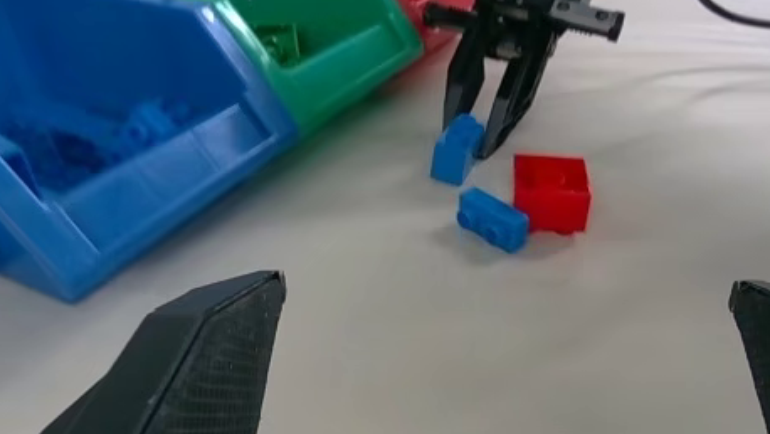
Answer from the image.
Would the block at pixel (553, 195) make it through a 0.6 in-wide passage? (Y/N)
N
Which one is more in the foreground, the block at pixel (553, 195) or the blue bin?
the block
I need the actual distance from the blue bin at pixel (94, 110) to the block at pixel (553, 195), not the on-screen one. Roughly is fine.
9 in
